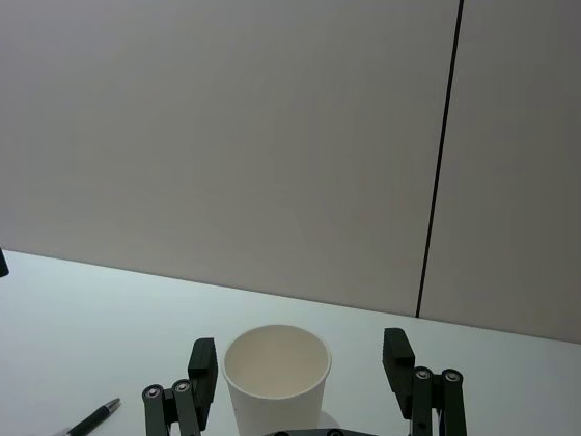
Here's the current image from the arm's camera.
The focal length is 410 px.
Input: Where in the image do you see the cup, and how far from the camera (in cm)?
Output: 277,376, 37.4 centimetres
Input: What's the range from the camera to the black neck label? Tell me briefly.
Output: I can't tell, because I don't see any black neck label.
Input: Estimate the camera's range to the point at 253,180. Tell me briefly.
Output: About 56.1 centimetres from the camera.
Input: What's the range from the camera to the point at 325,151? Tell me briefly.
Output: The point at 325,151 sits about 51.4 centimetres away.
